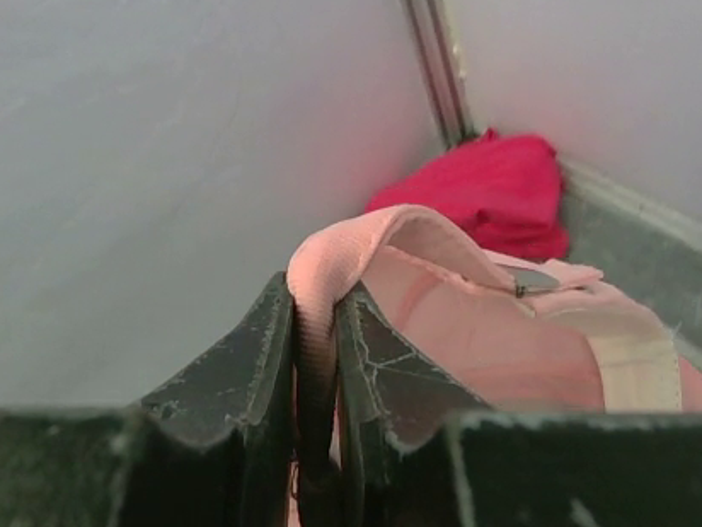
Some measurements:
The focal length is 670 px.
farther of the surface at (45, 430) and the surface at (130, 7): surface at (130, 7)
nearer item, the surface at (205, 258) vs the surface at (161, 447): surface at (161, 447)
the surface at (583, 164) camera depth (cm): 65.4
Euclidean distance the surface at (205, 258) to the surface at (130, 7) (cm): 24.9
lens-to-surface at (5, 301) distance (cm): 53.5
